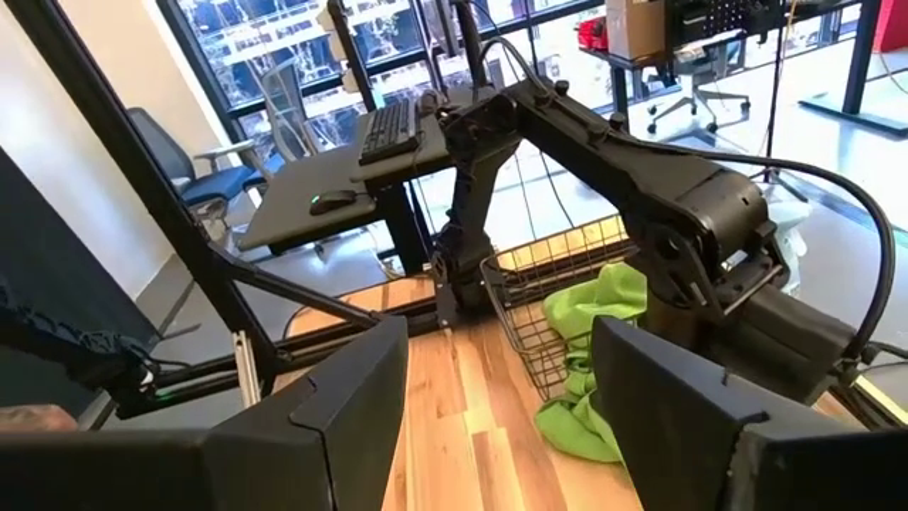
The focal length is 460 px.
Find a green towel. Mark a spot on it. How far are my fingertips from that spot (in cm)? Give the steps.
Where the fingertips would meet: pixel (507, 334), depth ≈ 10.9 cm
Green towel: pixel (572, 426), depth ≈ 53.4 cm
Ahead = object depth − fingertip depth = 53.4 − 10.9 = 42.5 cm
Right of the fingertips ≈ 11.7 cm
Down from the fingertips ≈ 18.1 cm
Total distance = √(ahead² + right² + down²) = √(42.5² + 11.7² + 18.1²) = 47.7 cm
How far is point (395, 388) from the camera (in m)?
0.090
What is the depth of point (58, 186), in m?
2.591
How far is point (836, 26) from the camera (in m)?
3.372
